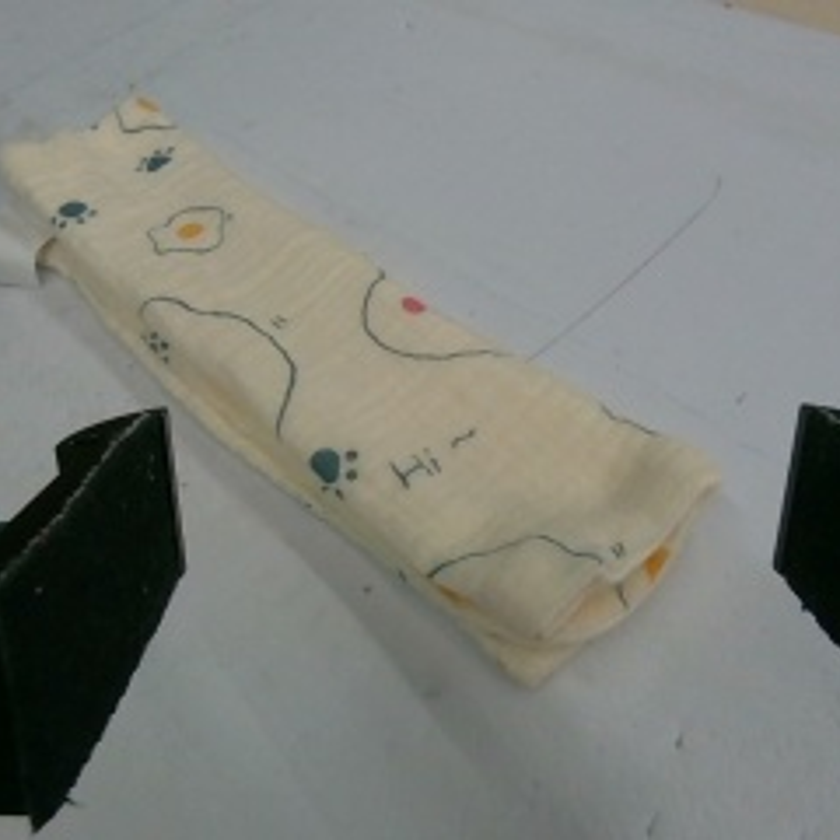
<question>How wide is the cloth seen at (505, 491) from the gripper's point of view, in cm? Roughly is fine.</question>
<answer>7 centimetres</answer>
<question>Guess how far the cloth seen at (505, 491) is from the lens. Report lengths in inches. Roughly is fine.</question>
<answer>7 inches</answer>
